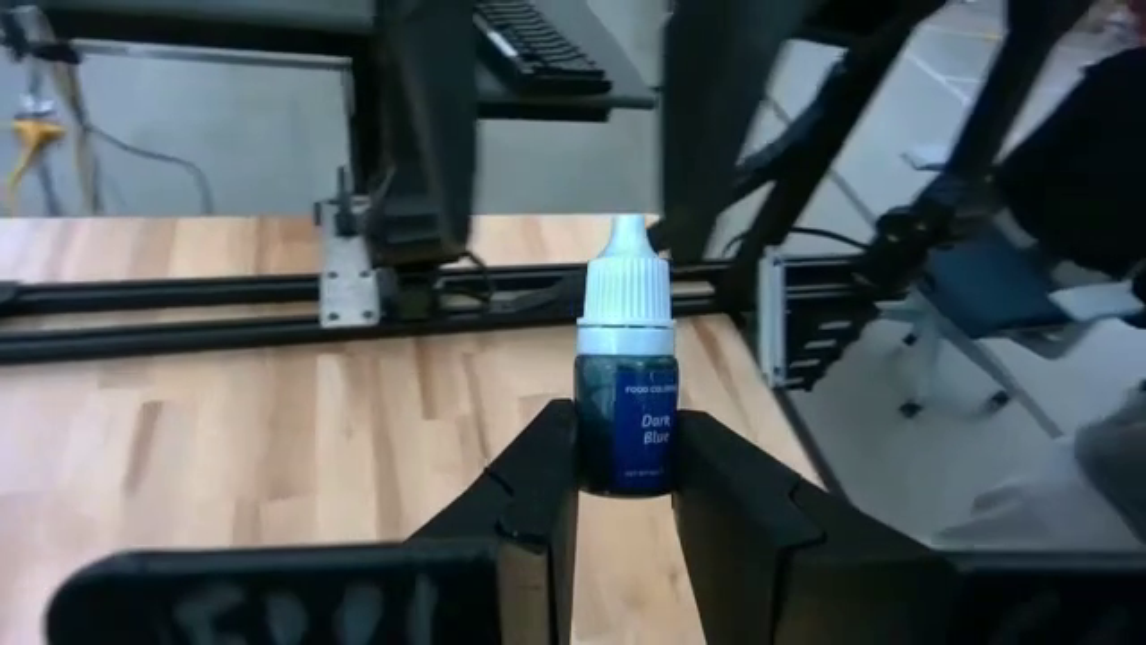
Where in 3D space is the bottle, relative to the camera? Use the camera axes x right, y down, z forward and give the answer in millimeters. [8, 8, 96]
